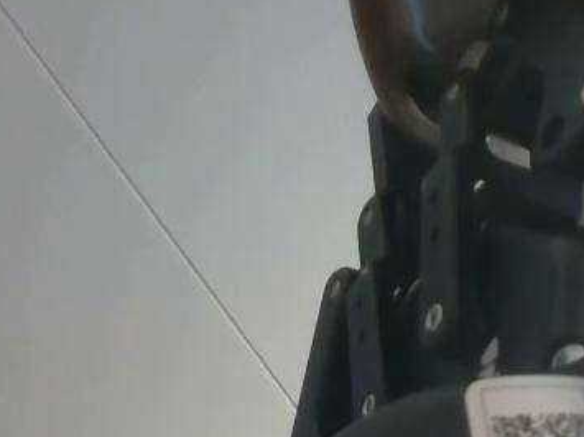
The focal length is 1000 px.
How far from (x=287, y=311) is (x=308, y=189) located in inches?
6.23

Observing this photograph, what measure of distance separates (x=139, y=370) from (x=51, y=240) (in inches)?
7.66

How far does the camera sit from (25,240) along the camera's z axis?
1.16 m

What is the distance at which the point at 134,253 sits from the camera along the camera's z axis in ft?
3.93

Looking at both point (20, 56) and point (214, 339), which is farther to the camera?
point (214, 339)

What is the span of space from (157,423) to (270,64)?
46.6 centimetres

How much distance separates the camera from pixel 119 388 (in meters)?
1.23

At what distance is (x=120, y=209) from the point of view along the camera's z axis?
1185mm

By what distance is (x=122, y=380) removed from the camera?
1224 mm

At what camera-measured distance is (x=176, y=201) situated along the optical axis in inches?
47.30

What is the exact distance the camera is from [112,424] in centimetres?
123.2

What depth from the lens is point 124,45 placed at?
1.15 metres

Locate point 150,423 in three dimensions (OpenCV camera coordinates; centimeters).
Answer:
(-17.6, 25.6, 124.6)

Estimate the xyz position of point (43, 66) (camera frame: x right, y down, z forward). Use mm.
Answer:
(-278, -170, 1130)

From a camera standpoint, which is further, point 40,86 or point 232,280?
point 232,280

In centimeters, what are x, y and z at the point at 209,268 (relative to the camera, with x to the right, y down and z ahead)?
(-10.1, 6.2, 122.9)

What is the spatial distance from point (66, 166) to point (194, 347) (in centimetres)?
27.4

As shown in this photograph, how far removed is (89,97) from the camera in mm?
1151

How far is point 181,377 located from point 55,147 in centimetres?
32.4

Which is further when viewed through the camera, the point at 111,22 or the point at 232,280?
the point at 232,280

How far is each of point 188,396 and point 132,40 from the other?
44.3 centimetres
